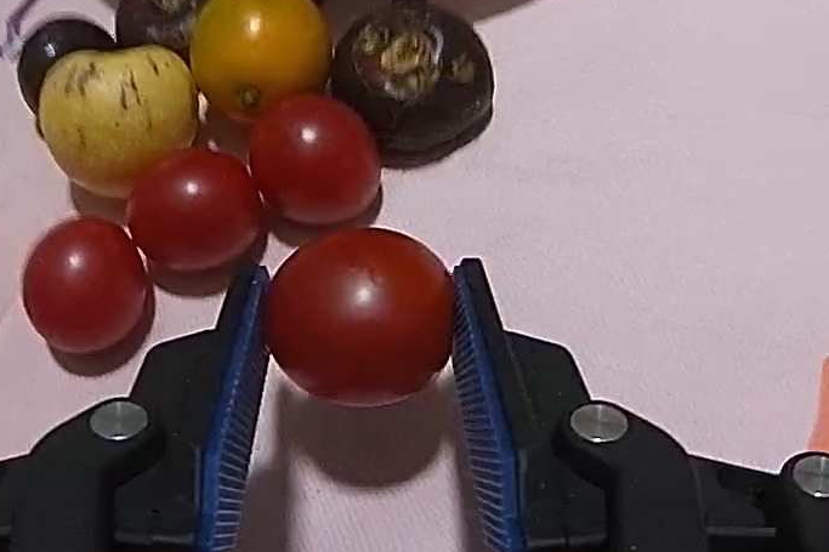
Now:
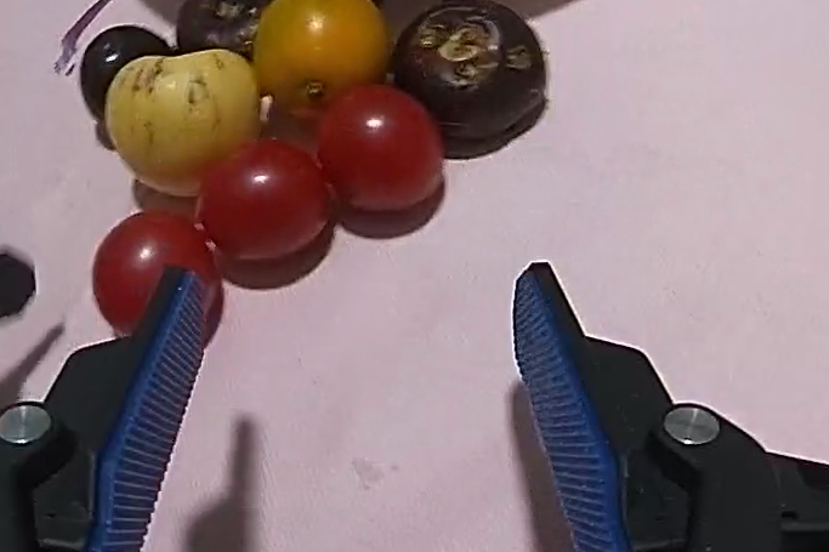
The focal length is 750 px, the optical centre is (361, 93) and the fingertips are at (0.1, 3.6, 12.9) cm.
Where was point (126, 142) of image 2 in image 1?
[59, 144]
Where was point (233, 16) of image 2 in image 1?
[174, 9]
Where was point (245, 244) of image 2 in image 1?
[175, 254]
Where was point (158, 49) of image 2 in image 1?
[96, 42]
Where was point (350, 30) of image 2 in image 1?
[287, 34]
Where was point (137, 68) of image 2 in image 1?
[70, 66]
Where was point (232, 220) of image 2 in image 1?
[163, 229]
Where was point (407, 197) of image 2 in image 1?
[340, 211]
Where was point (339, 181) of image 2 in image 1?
[271, 191]
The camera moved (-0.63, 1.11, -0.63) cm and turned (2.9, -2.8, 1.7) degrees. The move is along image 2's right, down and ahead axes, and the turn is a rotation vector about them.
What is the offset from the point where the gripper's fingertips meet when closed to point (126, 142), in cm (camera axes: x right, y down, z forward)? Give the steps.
Same point in image 1: (59, 144)
Lens distortion: noticeable, but triangulation still works here
Corrected for the turn = (59, 144) rotated by (-2.9, 2.8, -1.7) degrees = (102, 189)
Parallax in y = 189 - 142 = 47 px
Pixels from centre = 189 - 93 = 96 px
Depth = (focal length * move down - pixels from centre * move ahead) / parallax = (750 * 1.11 - 96 * (-0.63)) / 47 = (832.5 - (-60.48)) / 47 = 892.98 / 47 = 19.0 cm
Right of the camera ~ -6.2 cm
Down from the camera ~ 1.3 cm
Offset = (right, down, depth) - fingertips = (-6.2, 1.3, 19.0) - (0.1, 3.6, 12.9) = (-6.3, -2.3, 6.1) cm
Between the fingers? no
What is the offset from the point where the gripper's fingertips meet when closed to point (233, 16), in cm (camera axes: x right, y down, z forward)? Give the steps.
Same point in image 1: (174, 9)
Lens distortion: small
Corrected for the turn = (174, 9) rotated by (-2.9, 2.8, -1.7) degrees = (211, 53)
Parallax in y = 53 - 16 = 37 px
Pixels from centre = 53 - 93 = -40 px
Depth = (focal length * move down - pixels from centre * move ahead) / parallax = (750 * 1.11 - (-40) * (-0.63)) / 37 = (832.5 - 25.2) / 37 = 807.3 / 37 = 21.8 cm
Right of the camera = (x - centre x) * depth / focal length = (233 - 361) * 21.8 / 750 = -3.7 cm
Down from the camera = (y - centre y) * depth / focal length = (16 - 93) * 21.8 / 750 = -2.2 cm
Offset = (right, down, depth) - fingertips = (-3.7, -2.2, 21.8) - (0.1, 3.6, 12.9) = (-3.8, -5.8, 8.9) cm
Between the fingers? no
